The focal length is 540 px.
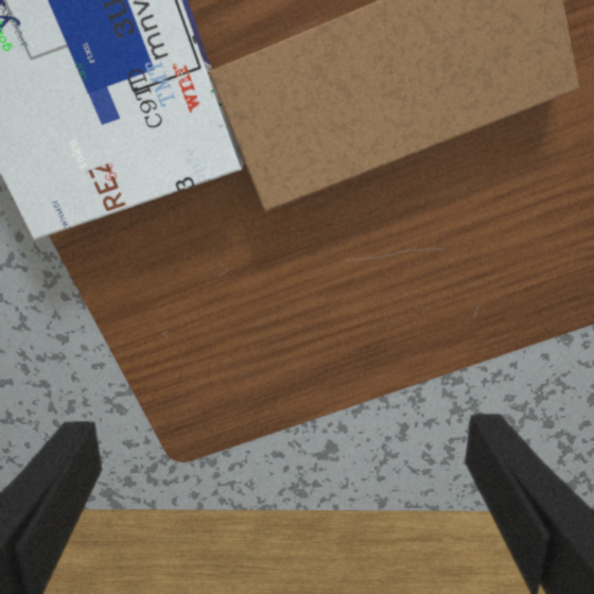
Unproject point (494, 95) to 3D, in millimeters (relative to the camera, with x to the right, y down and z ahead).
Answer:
(81, -82, 222)

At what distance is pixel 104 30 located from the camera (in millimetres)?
203

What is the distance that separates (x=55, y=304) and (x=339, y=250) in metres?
0.143

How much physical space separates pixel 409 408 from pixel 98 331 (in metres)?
0.170

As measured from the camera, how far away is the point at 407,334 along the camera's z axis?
280 millimetres

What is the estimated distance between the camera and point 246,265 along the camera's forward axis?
265mm

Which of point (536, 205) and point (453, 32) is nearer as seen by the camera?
point (453, 32)

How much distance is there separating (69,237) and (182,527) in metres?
0.988

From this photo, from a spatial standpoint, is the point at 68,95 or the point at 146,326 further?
the point at 146,326

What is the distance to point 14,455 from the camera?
296mm

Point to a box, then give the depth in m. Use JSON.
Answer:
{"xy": [388, 86], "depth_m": 0.219}

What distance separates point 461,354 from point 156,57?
0.662 ft

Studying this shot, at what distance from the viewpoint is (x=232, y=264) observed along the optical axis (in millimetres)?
264

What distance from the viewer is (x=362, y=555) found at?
1.141m

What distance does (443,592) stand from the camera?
3.883 feet

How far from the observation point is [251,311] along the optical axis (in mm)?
273

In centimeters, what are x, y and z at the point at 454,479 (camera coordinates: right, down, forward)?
(9.1, 10.6, 31.2)

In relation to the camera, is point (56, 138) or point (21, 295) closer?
point (56, 138)
